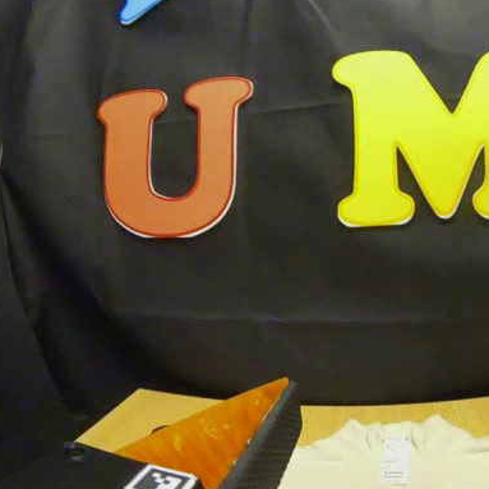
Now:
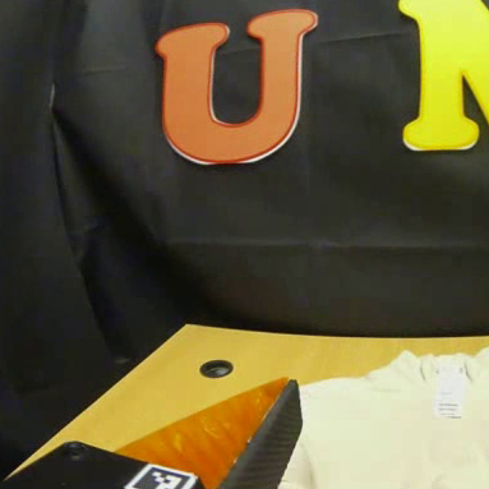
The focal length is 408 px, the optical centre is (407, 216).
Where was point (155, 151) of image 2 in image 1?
[98, 221]
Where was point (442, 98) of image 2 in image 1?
[376, 172]
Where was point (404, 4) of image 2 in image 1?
[338, 71]
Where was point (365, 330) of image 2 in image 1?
[313, 400]
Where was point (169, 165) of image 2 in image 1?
[112, 236]
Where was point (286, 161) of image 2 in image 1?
[225, 236]
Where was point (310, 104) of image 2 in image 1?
[247, 177]
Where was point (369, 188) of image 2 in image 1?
[306, 263]
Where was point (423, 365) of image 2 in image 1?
[369, 434]
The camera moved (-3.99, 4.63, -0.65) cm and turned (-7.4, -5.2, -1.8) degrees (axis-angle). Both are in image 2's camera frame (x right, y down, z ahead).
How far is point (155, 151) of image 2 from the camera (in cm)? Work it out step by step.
Same point in image 1: (98, 221)
Lens distortion: too large to triangulate
Depth by eye: about 63.1 cm
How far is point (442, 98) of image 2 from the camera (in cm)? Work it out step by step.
Same point in image 1: (376, 172)
Lens distortion: too large to triangulate
Depth by eye: about 57.6 cm
